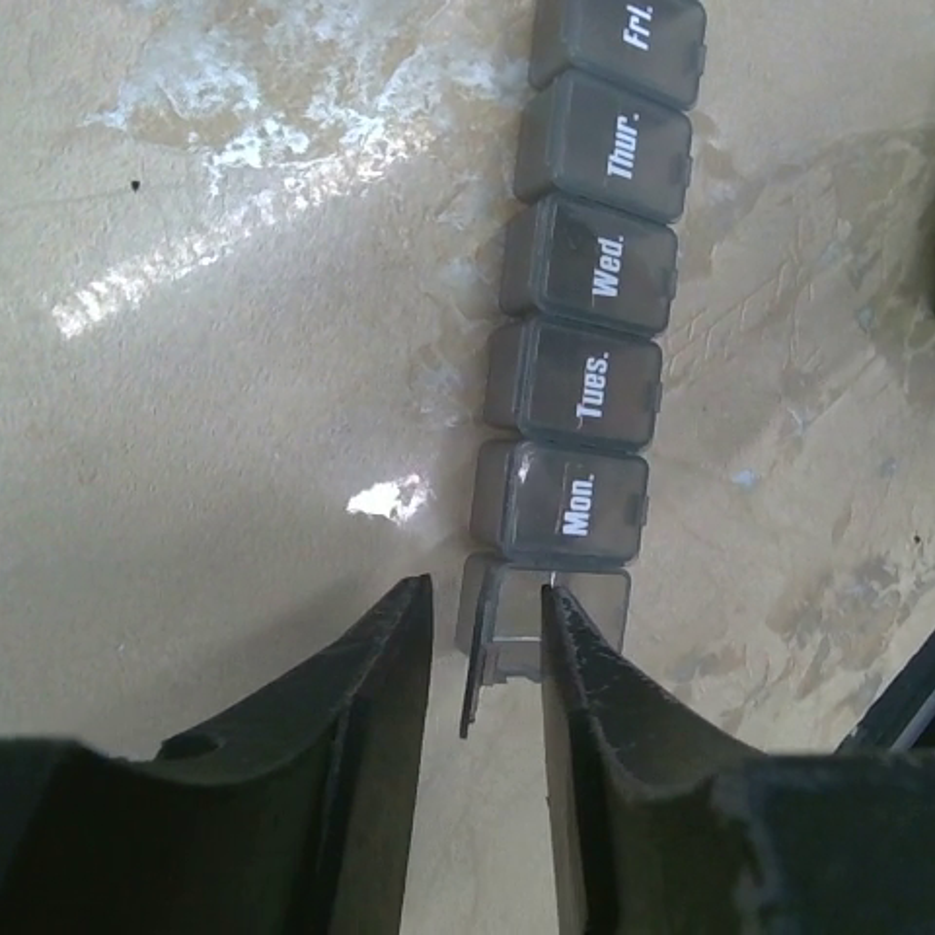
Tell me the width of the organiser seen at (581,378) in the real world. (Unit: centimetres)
2.5 cm
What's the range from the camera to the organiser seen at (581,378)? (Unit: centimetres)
17.8 cm
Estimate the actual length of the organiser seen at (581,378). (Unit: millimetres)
42 mm
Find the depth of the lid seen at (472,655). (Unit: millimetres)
182 mm
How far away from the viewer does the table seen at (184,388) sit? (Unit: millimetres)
158 mm
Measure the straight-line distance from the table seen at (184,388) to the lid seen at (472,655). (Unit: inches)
3.5 in
